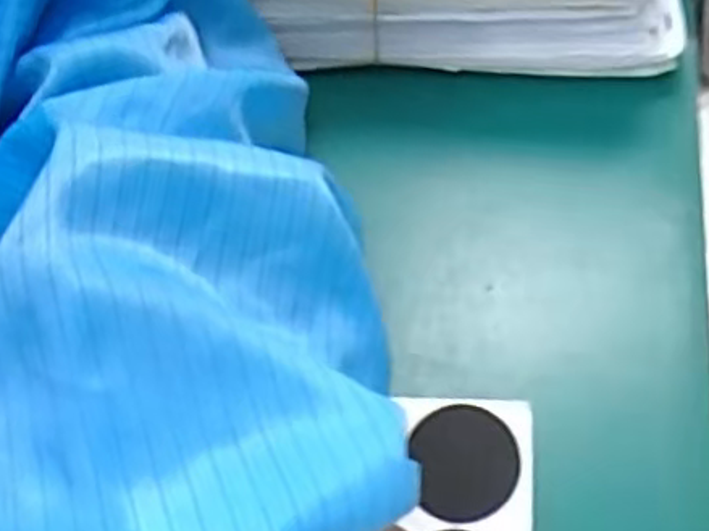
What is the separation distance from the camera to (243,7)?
1.173 ft

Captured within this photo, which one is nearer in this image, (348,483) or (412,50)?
(348,483)

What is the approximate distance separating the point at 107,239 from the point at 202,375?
0.03 metres

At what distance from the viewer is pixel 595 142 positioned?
14.21 inches

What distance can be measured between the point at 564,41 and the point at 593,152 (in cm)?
4.6

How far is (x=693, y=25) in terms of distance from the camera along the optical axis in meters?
0.40

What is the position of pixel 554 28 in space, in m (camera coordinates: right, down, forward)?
(0.079, -0.093, 0.356)

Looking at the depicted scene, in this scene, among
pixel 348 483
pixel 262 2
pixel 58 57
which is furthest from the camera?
pixel 262 2

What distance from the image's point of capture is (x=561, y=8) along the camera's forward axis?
348 mm

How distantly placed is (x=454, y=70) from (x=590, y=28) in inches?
2.25

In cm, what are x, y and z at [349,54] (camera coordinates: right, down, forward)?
(-0.2, -8.7, 37.7)

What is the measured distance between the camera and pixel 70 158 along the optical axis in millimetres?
194

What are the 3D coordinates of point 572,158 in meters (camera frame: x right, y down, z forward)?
(0.086, -0.042, 0.363)

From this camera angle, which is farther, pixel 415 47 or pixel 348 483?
pixel 415 47

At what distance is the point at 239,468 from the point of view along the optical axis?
175 mm

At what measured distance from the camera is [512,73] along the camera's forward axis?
37.5cm

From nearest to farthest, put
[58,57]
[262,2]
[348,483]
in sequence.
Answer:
[348,483]
[58,57]
[262,2]

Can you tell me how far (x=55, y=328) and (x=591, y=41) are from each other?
25.7cm

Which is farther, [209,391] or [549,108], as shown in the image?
[549,108]

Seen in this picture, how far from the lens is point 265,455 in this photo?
177mm

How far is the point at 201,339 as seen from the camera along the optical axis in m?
0.19

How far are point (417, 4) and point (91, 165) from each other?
0.642 ft

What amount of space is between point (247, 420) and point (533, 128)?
8.93 inches
